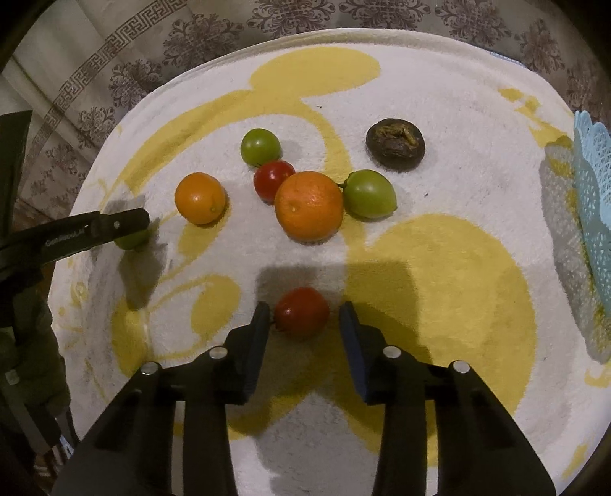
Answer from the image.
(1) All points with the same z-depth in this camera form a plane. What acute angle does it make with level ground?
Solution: About 22 degrees
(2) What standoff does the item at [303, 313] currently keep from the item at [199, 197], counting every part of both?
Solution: About 7.7cm
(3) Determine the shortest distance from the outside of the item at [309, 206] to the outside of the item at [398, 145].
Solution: About 3.9cm
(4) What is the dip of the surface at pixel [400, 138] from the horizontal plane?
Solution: About 25 degrees
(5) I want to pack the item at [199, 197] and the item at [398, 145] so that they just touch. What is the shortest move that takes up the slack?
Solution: About 10.1cm
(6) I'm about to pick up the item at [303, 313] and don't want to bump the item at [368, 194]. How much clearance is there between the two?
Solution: About 4.8cm
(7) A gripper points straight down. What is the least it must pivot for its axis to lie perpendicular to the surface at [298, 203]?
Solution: About 22 degrees
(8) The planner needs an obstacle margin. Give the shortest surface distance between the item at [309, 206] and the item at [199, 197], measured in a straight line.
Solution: About 4.8cm
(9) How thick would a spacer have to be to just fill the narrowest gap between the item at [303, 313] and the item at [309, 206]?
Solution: About 2.6cm
